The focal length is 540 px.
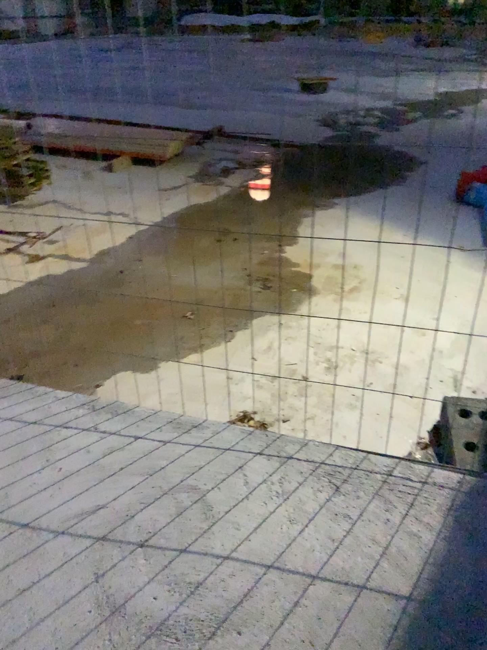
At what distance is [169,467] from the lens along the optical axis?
1.95m

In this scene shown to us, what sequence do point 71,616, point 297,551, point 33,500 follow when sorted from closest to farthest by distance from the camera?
point 71,616 < point 297,551 < point 33,500

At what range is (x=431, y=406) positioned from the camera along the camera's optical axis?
2633 mm

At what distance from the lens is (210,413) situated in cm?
270

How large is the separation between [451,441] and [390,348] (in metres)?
0.91

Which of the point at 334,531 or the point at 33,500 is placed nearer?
the point at 334,531

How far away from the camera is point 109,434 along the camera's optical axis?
214 centimetres

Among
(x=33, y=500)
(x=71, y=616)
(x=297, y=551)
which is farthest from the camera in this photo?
(x=33, y=500)

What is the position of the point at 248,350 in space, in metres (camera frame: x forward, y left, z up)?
(3.05, -0.03, -0.18)

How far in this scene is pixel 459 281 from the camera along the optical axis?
3.63 meters

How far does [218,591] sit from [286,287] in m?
2.45

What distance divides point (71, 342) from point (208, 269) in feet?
4.06

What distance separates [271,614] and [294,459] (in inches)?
22.9

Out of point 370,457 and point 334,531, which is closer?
point 334,531

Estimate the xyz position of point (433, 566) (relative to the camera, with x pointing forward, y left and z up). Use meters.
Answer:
(1.54, -0.55, -0.71)

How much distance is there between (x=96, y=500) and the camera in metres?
1.83

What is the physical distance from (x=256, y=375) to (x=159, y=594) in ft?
4.71

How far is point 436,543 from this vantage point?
5.26ft

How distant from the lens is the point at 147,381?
2799mm

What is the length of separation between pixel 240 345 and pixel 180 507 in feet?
4.64

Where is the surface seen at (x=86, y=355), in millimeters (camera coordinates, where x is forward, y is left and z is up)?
(3051, 885, -212)

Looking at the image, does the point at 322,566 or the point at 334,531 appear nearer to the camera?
the point at 322,566

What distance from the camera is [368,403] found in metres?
2.64
